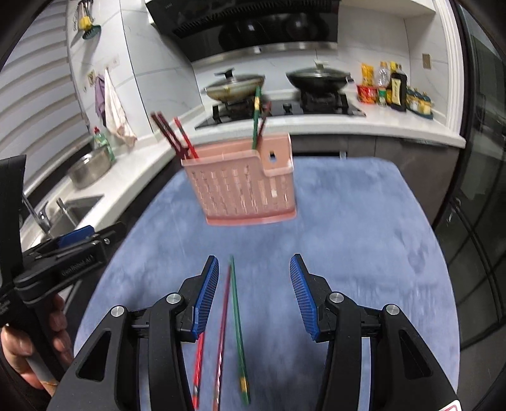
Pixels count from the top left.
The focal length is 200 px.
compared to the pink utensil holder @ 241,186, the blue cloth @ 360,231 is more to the right in this shot.
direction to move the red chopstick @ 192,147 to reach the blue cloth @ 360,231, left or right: right
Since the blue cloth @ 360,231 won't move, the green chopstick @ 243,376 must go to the right in the image to meet it.
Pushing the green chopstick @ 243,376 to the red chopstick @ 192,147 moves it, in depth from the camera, farther
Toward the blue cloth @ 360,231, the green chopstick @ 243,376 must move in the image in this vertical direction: up.
